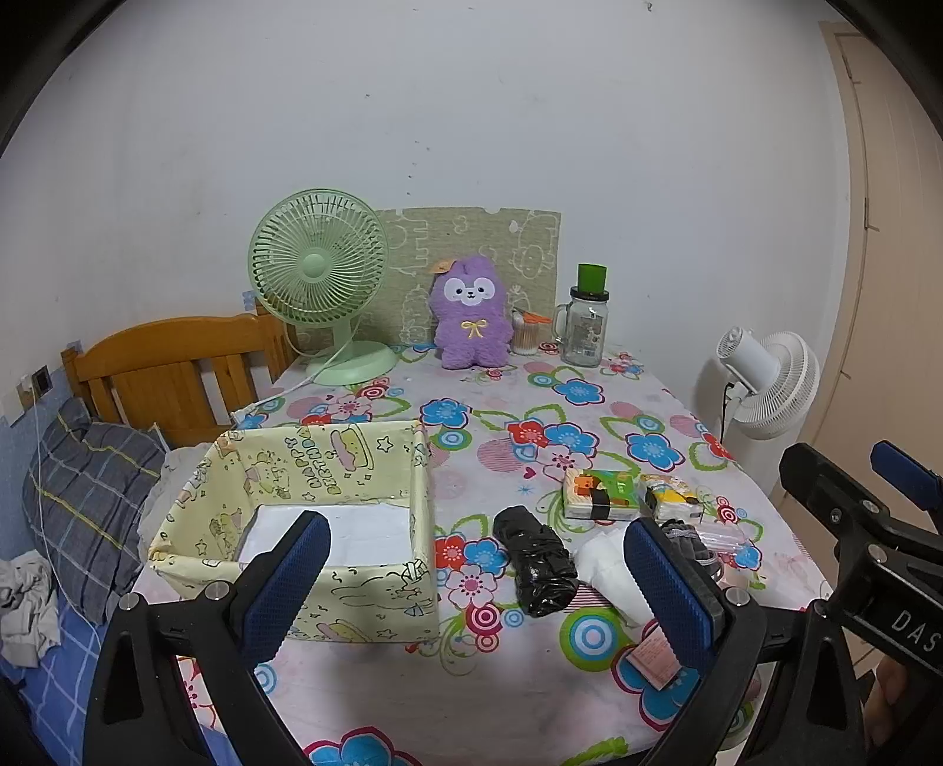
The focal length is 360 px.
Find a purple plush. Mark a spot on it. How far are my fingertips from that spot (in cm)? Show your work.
Where the fingertips would meet: at (474, 506), depth ≈ 13.1 cm
Purple plush: at (472, 333), depth ≈ 61.7 cm
Ahead = object depth - fingertip depth = 61.7 - 13.1 = 48.6 cm
Right of the fingertips ≈ -0.3 cm
Down from the fingertips ≈ -17.0 cm
Distance = √(ahead² + right² + down²) = √(48.6² + (-0.3)² + (-17.0)²) = 51.5 cm
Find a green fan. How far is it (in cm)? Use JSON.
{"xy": [319, 251], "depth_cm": 43.6}
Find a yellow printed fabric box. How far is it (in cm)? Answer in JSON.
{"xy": [365, 469], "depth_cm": 31.3}
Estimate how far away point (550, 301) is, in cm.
73.7
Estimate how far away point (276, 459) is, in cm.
29.7
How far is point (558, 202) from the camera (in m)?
0.63
